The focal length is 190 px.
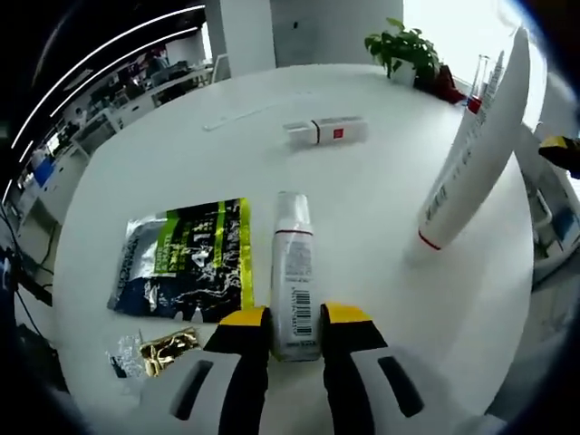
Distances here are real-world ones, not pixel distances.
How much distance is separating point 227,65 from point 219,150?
2542 millimetres

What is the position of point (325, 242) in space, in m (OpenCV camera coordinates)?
(0.027, 0.021, 0.156)

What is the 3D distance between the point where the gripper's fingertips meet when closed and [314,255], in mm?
30

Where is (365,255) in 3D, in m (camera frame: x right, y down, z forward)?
(0.059, 0.031, 0.146)

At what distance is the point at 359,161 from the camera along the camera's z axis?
0.732 feet

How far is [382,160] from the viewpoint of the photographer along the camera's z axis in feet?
0.736

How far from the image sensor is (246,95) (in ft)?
1.458

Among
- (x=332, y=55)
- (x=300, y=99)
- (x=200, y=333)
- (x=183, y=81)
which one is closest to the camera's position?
(x=200, y=333)

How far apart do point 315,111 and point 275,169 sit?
0.647 ft

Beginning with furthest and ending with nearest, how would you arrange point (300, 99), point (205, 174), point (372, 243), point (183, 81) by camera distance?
point (183, 81), point (300, 99), point (205, 174), point (372, 243)

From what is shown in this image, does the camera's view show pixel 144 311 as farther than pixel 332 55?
No

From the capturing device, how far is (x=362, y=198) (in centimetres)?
18.5

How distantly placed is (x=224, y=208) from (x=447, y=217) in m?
0.187

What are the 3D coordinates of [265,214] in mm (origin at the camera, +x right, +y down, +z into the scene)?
(-26, -3, 177)

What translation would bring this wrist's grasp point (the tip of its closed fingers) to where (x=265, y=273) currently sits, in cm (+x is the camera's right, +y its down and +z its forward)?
(-1.9, -0.8, 1.8)

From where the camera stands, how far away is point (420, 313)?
0.364ft

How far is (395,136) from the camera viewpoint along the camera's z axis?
269 millimetres

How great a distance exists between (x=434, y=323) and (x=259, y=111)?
0.430 meters

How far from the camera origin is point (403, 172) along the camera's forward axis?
0.210 m

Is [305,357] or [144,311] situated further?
[144,311]

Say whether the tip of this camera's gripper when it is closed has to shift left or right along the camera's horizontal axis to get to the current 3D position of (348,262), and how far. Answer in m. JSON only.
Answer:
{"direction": "right", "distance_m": 0.046}

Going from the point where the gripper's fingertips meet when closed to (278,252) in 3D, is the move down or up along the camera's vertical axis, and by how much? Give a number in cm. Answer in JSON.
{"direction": "up", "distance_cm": 2.7}

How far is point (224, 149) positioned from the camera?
257mm

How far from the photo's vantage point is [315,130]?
23.1 centimetres

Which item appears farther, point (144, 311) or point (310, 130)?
point (310, 130)

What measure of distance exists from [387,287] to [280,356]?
9.4 cm

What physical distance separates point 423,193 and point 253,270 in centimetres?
20.2
